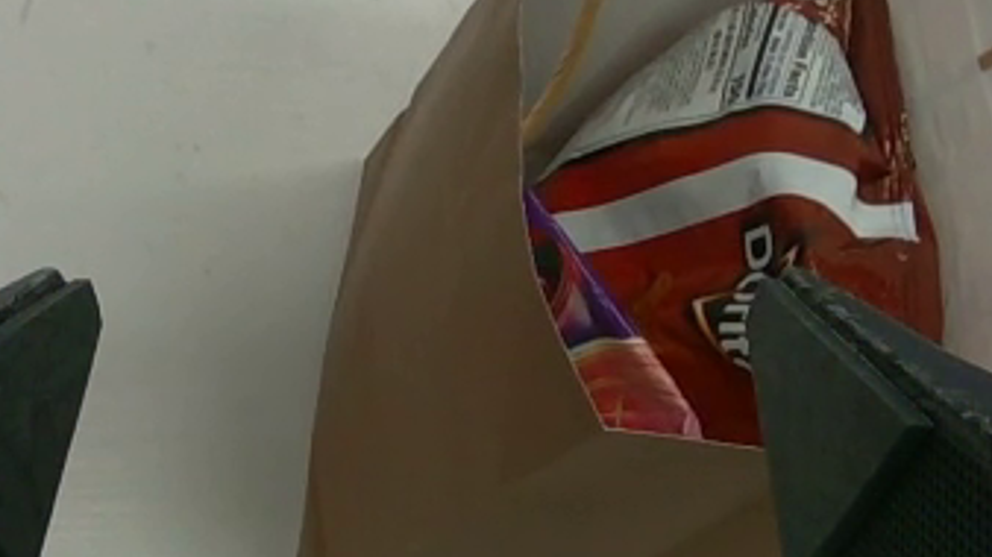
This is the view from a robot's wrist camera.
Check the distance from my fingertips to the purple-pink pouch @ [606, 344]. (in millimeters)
180 millimetres
